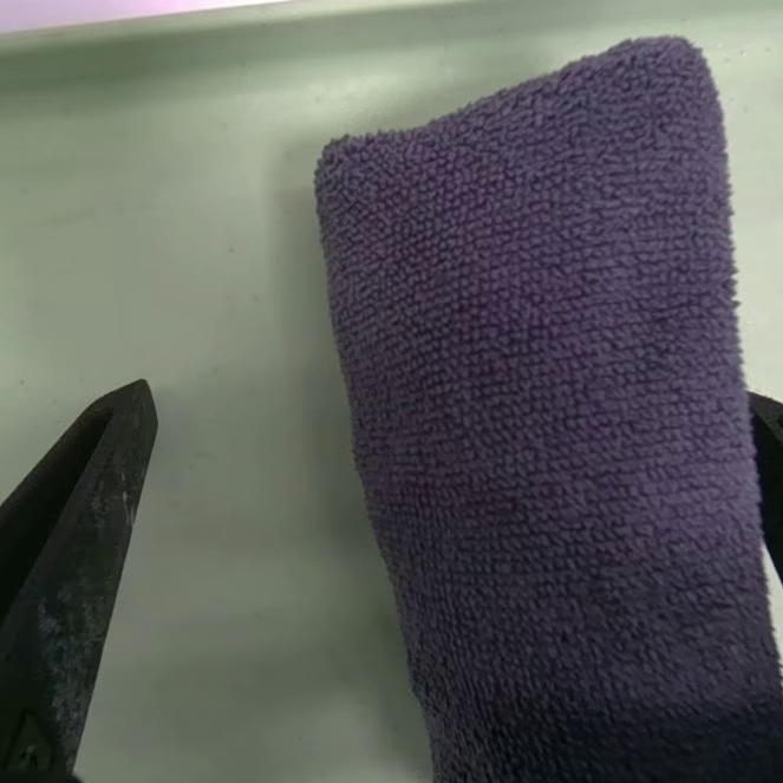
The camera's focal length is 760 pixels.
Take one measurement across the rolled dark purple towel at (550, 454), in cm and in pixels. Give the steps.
True span ~ 5.2 cm
Opposite edges: (360, 477), (752, 431)
Span in pixels = sqrt((752 - 360)**2 + (477 - 431)**2) = 395 px
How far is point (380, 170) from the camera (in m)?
0.105
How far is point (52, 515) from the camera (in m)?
0.092
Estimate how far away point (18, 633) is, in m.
0.074
